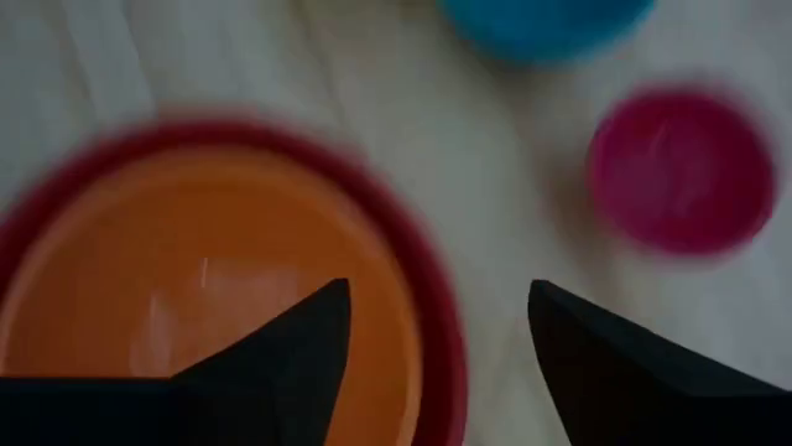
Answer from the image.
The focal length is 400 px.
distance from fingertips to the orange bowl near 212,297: 188 millimetres
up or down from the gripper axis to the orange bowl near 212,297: down
